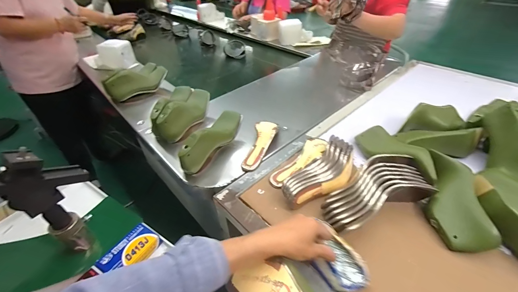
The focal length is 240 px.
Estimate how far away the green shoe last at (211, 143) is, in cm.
67.6
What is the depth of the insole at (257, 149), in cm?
68.8
